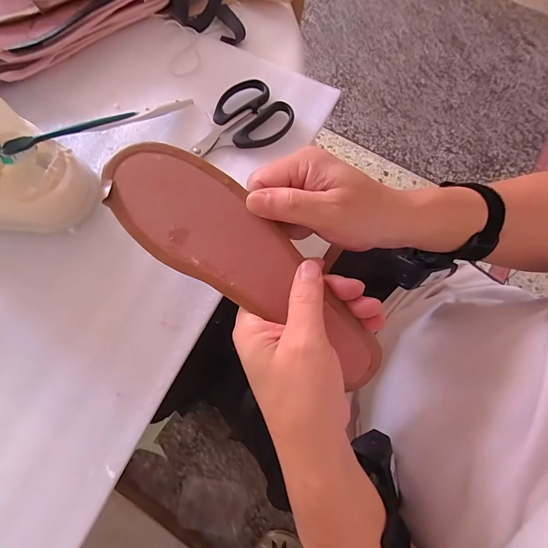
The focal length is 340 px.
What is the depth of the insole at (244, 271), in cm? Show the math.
Opposite edges: (106, 162), (381, 351)
Actual size ≈ 24.4 cm
Size in pixels = √((381 − 106)² + (351 − 162)²) = 334 px
Depth = focal length × actual size / size in pixels = 340 × 24.4 / 334 = 24.8 cm
